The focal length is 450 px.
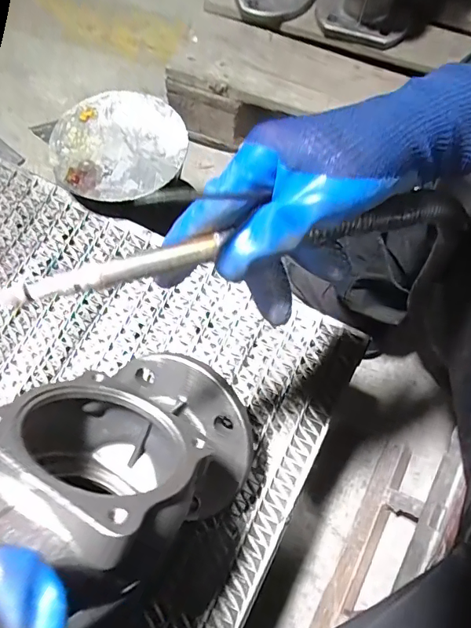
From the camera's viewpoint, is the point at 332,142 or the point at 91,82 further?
the point at 91,82

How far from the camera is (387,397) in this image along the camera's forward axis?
703 millimetres

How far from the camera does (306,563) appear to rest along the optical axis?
62.3cm

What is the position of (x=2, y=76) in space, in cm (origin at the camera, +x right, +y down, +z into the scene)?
(-45.5, -46.4, 88.9)

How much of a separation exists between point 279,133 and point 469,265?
8.73 inches

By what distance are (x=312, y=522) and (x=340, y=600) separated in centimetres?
10.0

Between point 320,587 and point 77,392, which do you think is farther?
point 320,587

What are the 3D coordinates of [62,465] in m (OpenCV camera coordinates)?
(-0.136, 0.119, 0.357)

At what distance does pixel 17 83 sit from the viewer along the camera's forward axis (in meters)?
0.889

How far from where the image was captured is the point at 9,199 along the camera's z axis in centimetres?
57.3

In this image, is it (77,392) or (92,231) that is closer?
(77,392)

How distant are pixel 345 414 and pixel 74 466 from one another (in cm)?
45.2

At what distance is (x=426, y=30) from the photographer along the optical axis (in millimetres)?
717

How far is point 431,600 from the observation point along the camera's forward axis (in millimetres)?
300

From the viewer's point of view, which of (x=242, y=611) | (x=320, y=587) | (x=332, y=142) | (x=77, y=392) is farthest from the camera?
(x=320, y=587)

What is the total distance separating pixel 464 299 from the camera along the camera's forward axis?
1.282 feet

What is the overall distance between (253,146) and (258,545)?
376mm

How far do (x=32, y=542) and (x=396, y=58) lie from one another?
0.827 metres

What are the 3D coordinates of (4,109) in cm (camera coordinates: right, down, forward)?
(-44.3, -39.2, 87.1)

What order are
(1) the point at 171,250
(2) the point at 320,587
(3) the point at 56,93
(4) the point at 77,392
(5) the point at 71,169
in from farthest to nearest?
(3) the point at 56,93, (2) the point at 320,587, (5) the point at 71,169, (4) the point at 77,392, (1) the point at 171,250

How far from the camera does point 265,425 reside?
1.601 ft

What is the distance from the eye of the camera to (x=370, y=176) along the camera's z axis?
21.7cm

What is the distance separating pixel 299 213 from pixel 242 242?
3.3cm
